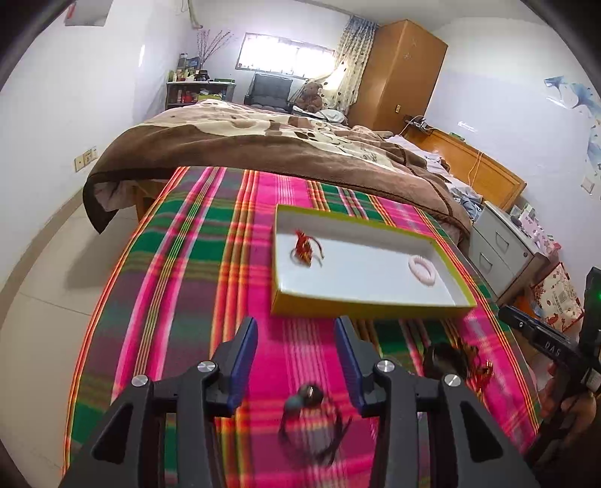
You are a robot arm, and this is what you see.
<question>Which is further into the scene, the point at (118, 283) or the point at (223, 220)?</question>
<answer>The point at (223, 220)</answer>
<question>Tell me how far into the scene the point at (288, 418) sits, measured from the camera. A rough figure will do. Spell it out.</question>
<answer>Fourteen centimetres</answer>
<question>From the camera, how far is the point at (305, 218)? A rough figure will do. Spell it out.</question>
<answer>Thirty-one centimetres</answer>
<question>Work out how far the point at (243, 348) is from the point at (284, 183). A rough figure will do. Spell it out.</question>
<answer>Thirty-eight centimetres</answer>
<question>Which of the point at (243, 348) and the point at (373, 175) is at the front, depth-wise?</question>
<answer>The point at (243, 348)</answer>
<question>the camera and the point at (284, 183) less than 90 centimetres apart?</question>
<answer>Yes</answer>
